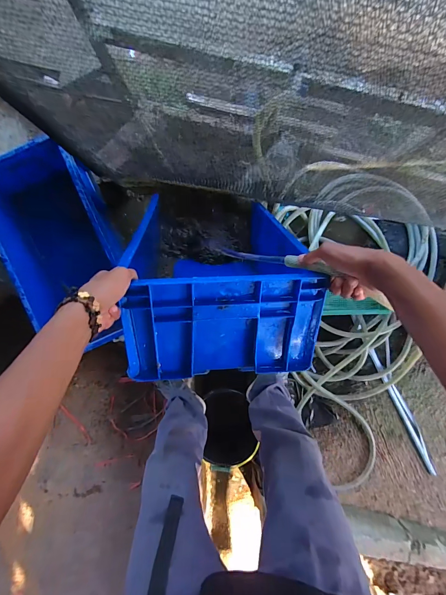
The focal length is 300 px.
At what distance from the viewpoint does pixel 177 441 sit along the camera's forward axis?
2.472ft

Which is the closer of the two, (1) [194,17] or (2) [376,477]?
(1) [194,17]

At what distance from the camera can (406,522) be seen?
44.72 inches

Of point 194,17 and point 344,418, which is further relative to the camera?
point 344,418

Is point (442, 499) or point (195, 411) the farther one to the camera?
point (442, 499)

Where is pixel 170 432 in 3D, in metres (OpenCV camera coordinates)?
(-0.137, 0.348, 0.773)

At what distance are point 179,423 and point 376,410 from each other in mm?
855

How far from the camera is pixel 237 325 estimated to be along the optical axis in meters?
0.480

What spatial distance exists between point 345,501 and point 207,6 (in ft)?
5.997

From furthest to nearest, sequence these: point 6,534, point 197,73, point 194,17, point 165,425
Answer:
point 6,534 > point 197,73 > point 194,17 > point 165,425

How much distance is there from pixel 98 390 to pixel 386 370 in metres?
1.216

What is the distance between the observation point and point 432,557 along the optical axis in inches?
41.08

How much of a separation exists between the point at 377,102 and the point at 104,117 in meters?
0.949

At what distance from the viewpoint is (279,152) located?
108.2 centimetres

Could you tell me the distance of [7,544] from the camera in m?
1.363

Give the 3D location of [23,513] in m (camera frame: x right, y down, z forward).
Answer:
(-0.884, 0.956, 1.324)

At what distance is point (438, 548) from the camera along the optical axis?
1.046 meters

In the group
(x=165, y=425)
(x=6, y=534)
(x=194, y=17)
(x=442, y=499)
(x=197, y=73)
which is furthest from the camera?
(x=6, y=534)

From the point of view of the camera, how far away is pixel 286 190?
3.888ft

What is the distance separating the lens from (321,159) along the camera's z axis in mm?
1164

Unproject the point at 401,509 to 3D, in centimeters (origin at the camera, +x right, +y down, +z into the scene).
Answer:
(70.3, 83.3, 117.5)

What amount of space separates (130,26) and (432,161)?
47.34 inches

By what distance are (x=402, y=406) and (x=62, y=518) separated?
1.565 m
